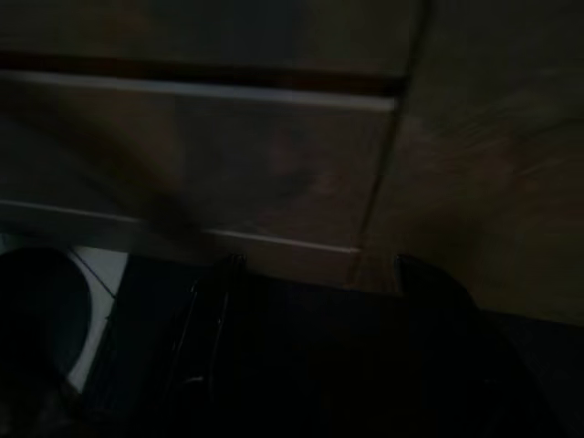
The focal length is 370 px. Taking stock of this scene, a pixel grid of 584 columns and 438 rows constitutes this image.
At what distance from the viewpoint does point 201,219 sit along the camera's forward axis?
0.378 meters

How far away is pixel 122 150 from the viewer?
25.1 centimetres

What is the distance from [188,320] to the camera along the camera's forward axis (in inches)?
3.14

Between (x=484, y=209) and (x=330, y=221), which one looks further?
(x=330, y=221)

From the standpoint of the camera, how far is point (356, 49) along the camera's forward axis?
0.135 m

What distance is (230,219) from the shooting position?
1.182 feet

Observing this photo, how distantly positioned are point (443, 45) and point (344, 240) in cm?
25.1

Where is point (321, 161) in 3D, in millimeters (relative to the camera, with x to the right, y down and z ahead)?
(18, -29, 219)

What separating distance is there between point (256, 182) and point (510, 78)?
169mm

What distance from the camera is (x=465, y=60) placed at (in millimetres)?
131

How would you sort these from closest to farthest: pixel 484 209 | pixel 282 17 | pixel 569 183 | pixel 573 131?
pixel 282 17 < pixel 573 131 < pixel 569 183 < pixel 484 209

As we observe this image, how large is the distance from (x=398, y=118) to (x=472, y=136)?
37 millimetres

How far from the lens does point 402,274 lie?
0.368 ft

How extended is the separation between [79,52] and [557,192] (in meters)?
0.256

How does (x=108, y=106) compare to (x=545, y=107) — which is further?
(x=108, y=106)

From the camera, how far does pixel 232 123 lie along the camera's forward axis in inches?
7.71

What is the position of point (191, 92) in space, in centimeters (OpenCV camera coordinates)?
(-4.9, -5.7, 17.6)

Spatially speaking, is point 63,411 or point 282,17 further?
point 63,411

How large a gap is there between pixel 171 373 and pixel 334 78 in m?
0.126

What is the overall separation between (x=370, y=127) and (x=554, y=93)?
2.89 inches

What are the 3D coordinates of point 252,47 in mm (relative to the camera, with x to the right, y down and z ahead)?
(-16, -63, 142)

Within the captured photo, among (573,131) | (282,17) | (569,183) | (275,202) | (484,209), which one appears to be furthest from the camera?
(275,202)

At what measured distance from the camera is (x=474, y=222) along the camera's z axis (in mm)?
261
